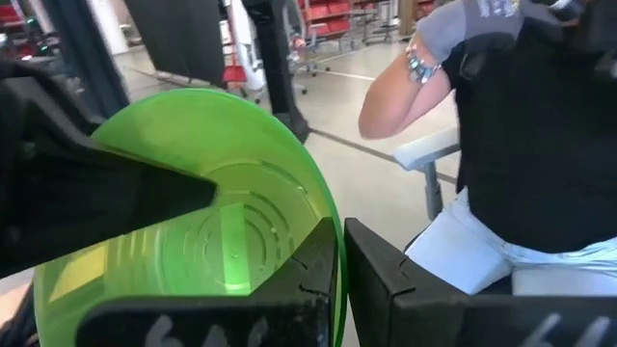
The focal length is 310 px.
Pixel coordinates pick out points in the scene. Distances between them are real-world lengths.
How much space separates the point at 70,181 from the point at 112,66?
0.30 meters

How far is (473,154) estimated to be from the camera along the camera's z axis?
0.69 metres

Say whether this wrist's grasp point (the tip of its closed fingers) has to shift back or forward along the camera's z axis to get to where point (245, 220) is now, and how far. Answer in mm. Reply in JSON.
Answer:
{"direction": "forward", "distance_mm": 44}

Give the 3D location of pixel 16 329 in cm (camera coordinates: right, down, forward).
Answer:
(-35.6, 18.5, 37.5)

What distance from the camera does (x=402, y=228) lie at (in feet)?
5.95

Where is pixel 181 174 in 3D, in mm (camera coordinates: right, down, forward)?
(-54, -1, 129)

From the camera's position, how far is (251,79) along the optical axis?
3.78 meters

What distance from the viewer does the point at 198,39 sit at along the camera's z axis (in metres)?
4.01

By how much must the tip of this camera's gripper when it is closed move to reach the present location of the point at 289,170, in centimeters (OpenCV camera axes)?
(-1.9, -2.2, 2.3)

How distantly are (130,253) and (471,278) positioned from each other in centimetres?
80.2

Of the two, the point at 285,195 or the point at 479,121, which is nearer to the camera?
the point at 285,195

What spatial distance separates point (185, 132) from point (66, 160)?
43 mm

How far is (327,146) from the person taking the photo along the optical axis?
2856 mm

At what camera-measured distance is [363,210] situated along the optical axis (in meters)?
1.99

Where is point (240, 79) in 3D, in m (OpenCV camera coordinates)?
(-0.877, -1.203, 3.863)

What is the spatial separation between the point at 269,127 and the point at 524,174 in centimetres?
66.1

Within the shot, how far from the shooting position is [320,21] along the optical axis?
589.0 centimetres

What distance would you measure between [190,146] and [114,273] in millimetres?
69

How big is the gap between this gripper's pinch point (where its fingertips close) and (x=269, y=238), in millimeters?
53

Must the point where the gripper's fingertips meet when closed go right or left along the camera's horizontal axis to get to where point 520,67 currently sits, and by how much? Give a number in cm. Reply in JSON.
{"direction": "right", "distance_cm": 34.5}

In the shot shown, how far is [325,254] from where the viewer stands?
0.08m

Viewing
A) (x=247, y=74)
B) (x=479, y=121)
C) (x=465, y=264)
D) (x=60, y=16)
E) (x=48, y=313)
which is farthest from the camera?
(x=247, y=74)

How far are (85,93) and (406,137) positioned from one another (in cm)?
277.3

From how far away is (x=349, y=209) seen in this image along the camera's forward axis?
201.7 cm

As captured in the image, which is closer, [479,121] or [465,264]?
[479,121]

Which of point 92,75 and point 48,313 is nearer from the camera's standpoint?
point 48,313

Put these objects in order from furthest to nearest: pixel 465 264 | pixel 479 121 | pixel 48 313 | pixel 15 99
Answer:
pixel 465 264
pixel 479 121
pixel 48 313
pixel 15 99
